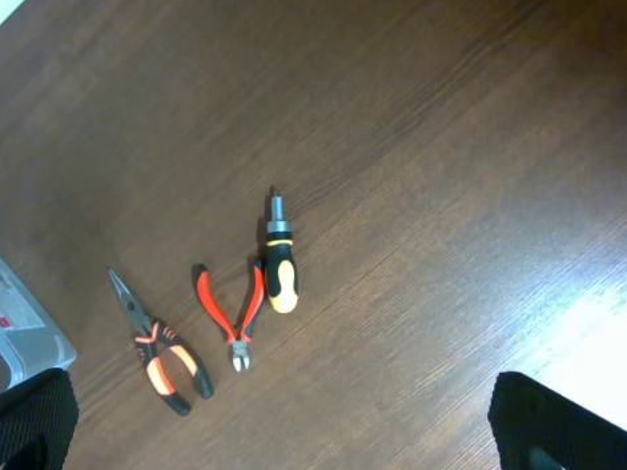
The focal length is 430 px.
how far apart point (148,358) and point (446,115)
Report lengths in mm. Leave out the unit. 378
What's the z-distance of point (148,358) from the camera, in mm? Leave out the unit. 420
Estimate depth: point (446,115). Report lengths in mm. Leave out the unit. 427
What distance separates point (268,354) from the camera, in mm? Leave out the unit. 423
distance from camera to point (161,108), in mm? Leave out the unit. 455
